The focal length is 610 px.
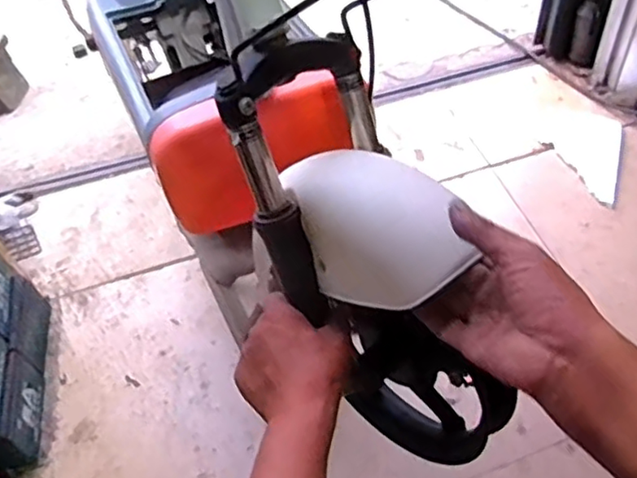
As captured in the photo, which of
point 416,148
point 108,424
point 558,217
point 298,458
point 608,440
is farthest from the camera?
point 416,148

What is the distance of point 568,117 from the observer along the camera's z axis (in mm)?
1373

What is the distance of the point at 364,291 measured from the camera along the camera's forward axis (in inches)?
19.53

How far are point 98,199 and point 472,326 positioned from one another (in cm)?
106.2

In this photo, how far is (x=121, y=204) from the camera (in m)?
1.32

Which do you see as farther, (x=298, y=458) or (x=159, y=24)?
(x=159, y=24)

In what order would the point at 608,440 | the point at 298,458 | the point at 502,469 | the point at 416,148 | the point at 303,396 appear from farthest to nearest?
the point at 416,148 → the point at 502,469 → the point at 303,396 → the point at 298,458 → the point at 608,440

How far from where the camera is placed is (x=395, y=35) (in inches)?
69.02

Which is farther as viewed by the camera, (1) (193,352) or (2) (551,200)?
(2) (551,200)

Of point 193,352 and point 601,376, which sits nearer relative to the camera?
point 601,376

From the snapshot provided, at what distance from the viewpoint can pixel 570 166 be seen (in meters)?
1.27

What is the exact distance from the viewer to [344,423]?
2.962ft

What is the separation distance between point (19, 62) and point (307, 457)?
183.3 cm

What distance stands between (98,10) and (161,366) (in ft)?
1.86

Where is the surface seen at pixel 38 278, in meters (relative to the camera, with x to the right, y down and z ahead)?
(-0.522, 0.078, 1.228)

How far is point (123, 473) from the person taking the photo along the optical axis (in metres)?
0.94

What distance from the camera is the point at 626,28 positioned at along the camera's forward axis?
1.31m

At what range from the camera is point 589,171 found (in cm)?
125.0

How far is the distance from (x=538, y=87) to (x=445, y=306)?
3.861 ft

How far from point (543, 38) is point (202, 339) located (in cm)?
111.3

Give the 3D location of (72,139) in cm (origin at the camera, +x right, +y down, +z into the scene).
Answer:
(-56.7, -22.8, 153.2)

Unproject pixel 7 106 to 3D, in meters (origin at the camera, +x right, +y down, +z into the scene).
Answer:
(-0.779, -0.332, 1.688)

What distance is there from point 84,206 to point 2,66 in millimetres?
635
